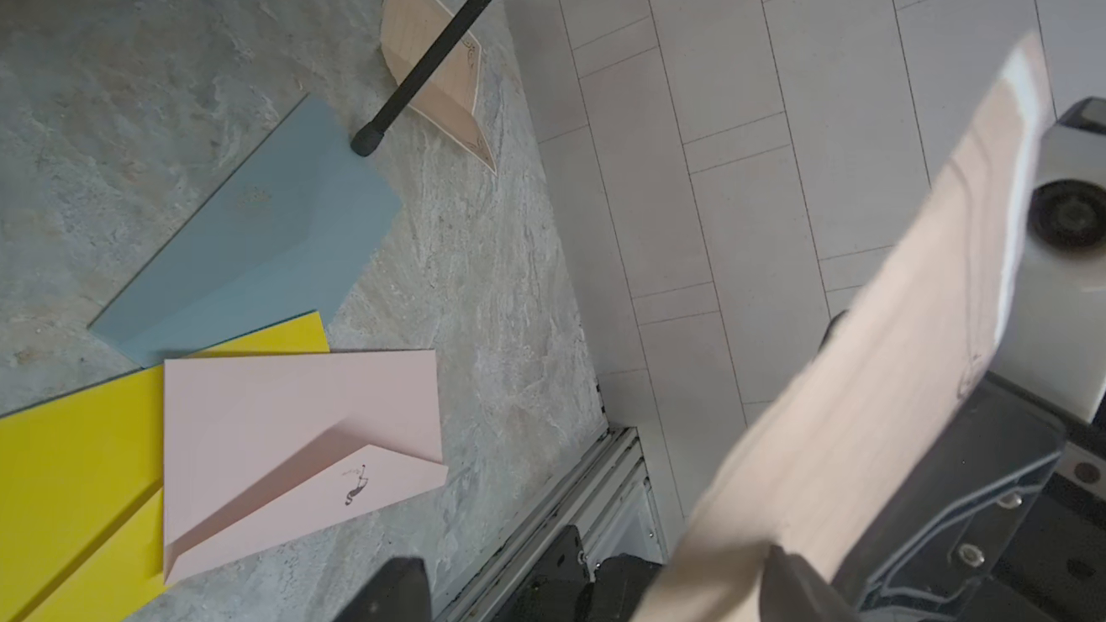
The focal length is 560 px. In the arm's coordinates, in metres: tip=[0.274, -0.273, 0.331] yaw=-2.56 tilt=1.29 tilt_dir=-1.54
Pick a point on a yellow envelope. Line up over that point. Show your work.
Yellow envelope: at (8, 520)
Spot straight below the gripper: (599, 573)
Offset right in the picture: about 0.017 m (measured in the arm's xy plane; from this camera angle, the point appears left of the landing spot)
Offset up in the picture: about 0.021 m
Picture right, in the arm's axes = (cos(yaw), sin(yaw)) = (cos(-2.56), sin(-2.56)) = (-0.836, -0.549)
Picture up, in the arm's axes = (-sin(yaw), cos(yaw)) = (0.549, -0.836)
Move = offset right * picture right + offset up * picture up = 0.017 * (-0.836, -0.549) + 0.021 * (0.549, -0.836) = (-0.003, -0.027) m
Target = tip + move = (0.274, -0.273) + (-0.003, -0.027) = (0.271, -0.300) m
Distance to move = sqrt((-0.003)^2 + (-0.027)^2) = 0.027 m
Lined up to begin with (within 0.02 m)? 0.027 >= 0.02, so no
